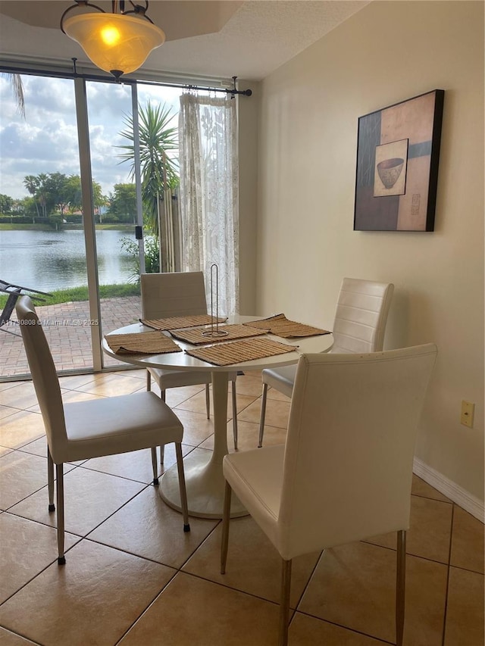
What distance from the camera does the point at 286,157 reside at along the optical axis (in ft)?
11.6

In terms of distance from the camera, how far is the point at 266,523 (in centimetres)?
129

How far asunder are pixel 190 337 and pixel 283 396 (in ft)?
4.98

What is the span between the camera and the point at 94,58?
1.81 meters

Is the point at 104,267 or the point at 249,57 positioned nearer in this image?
the point at 249,57

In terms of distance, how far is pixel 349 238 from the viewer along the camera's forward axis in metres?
2.82

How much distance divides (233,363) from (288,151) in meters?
2.38

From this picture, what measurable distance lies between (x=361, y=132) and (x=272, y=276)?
60.6 inches

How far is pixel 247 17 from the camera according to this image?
2.63m

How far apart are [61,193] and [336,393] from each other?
10.7 ft

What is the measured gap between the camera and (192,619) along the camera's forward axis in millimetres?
1472

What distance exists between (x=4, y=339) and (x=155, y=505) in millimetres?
2345

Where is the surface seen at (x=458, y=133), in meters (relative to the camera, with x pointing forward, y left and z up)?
(1.99, -0.94, 0.82)

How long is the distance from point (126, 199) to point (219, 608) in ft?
10.3

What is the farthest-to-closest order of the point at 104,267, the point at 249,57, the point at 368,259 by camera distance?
the point at 104,267 → the point at 249,57 → the point at 368,259

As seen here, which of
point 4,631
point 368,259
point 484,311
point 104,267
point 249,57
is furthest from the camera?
point 104,267

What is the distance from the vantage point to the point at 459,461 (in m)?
2.11

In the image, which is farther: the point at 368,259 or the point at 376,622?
the point at 368,259

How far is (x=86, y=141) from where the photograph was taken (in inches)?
142

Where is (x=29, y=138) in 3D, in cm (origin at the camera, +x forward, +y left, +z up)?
(346, 160, 139)

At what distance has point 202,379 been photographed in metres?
2.46

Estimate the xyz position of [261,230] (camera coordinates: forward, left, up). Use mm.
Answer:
(4031, -170, 812)

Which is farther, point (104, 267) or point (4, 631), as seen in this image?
point (104, 267)
